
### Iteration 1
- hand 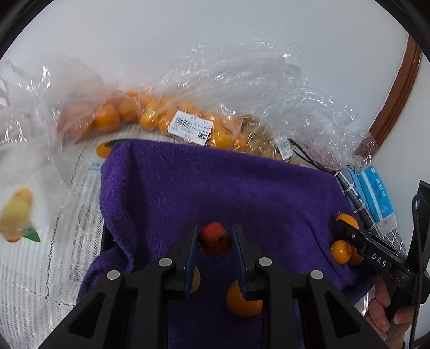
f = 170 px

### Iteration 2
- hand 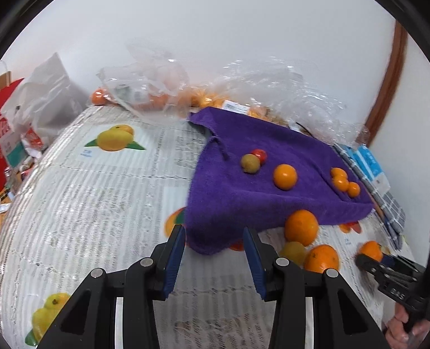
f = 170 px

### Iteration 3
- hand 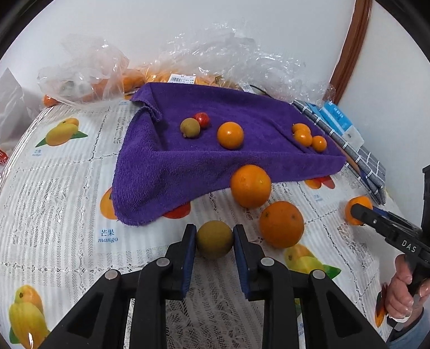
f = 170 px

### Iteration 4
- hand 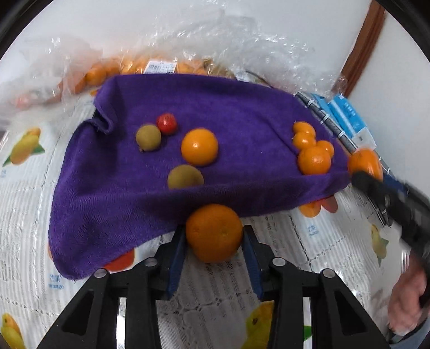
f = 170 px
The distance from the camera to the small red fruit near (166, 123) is 167 millimetres.
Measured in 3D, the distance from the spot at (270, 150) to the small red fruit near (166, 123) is 128 millimetres.
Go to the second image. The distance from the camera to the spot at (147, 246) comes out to 124 millimetres.
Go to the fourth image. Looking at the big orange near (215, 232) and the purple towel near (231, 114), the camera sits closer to the big orange.
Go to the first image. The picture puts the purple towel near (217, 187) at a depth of 195 millimetres.
